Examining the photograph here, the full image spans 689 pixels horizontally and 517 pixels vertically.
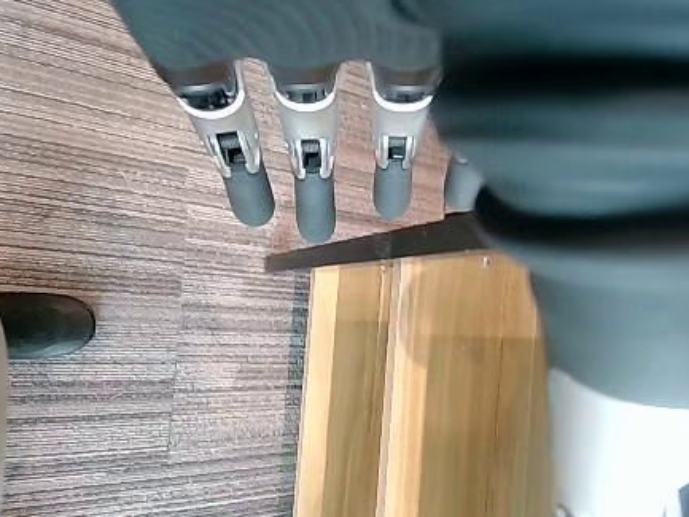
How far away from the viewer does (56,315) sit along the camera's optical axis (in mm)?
472

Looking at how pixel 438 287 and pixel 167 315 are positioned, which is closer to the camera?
pixel 438 287

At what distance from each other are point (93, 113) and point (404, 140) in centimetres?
48.4

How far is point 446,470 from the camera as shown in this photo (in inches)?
14.42

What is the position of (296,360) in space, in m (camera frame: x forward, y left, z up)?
(0.625, 0.062, -0.134)

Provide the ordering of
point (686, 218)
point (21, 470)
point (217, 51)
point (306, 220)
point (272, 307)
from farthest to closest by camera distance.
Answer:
point (272, 307) → point (21, 470) → point (306, 220) → point (217, 51) → point (686, 218)

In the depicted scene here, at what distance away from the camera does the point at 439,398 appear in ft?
1.215

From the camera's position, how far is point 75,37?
20.54 inches

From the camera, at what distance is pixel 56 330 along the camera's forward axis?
1.543ft

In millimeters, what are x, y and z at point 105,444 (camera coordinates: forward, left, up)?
(514, 263, -205)

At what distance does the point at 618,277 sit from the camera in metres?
0.052

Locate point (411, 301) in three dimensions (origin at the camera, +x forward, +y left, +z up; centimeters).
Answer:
(37.7, -5.3, -3.4)

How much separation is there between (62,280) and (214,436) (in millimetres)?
246

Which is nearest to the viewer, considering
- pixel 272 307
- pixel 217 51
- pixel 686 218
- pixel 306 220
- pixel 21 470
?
pixel 686 218

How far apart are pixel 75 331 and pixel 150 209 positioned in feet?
0.507

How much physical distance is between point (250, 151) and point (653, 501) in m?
0.138

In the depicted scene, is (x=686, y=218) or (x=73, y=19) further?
(x=73, y=19)

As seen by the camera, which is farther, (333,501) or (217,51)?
(333,501)

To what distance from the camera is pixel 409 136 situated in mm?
152

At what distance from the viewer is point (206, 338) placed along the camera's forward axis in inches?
22.44

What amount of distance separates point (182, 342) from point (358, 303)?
21.3 centimetres

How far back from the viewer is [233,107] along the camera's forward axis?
0.137 m

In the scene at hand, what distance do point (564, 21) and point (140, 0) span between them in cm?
6.1
